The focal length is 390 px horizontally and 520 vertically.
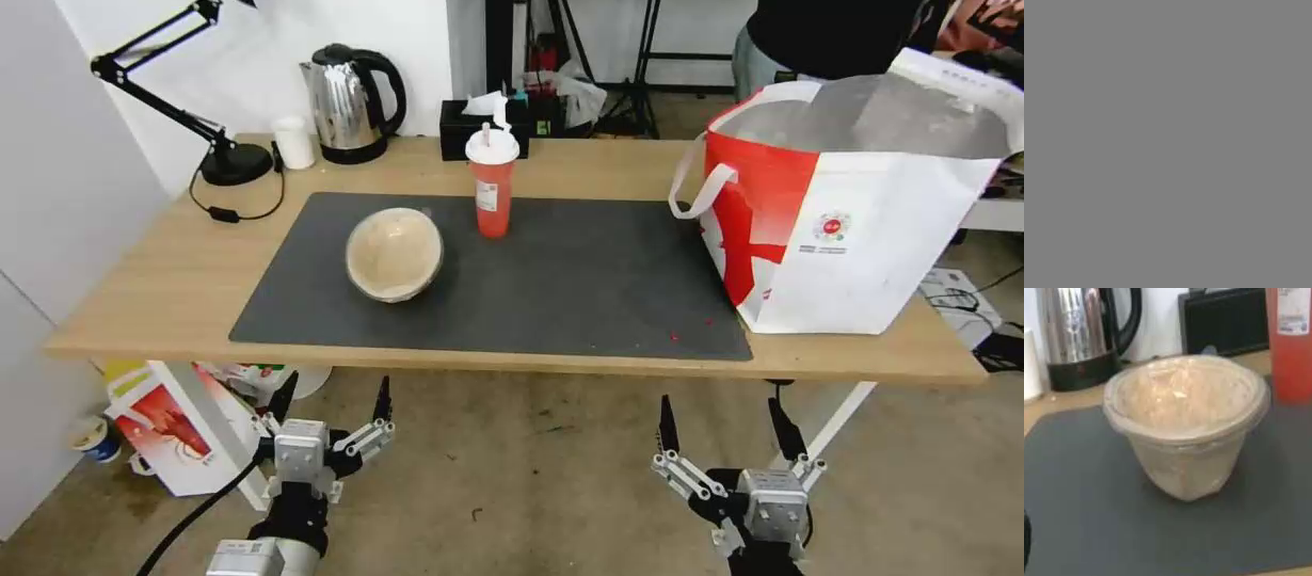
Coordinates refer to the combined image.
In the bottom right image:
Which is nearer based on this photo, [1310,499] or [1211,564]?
[1211,564]

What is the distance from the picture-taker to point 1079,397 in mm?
713

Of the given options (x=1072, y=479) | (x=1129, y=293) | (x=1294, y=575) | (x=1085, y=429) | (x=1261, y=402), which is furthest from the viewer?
(x=1129, y=293)

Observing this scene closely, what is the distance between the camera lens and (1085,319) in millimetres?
731

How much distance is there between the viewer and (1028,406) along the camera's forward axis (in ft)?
2.351

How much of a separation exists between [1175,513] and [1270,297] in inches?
10.37

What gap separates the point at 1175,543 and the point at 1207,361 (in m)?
0.202

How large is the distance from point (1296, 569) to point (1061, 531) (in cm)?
19.8

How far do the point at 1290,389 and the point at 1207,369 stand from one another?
4.94 inches

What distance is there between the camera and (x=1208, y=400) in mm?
434

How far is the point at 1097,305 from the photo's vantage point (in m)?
0.743

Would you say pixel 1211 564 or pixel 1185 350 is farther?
pixel 1185 350

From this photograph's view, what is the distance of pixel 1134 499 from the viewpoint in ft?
1.193

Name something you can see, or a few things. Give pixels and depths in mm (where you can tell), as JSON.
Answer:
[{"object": "tall red cup", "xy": [1293, 293], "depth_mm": 463}, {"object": "tan bowl", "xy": [1185, 417]}]

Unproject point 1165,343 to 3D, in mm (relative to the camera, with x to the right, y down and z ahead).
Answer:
(-6, -148, 885)

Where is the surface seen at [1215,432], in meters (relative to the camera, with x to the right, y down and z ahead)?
(0.034, 0.001, 0.282)

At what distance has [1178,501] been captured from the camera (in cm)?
34.8

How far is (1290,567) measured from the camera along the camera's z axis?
0.838ft
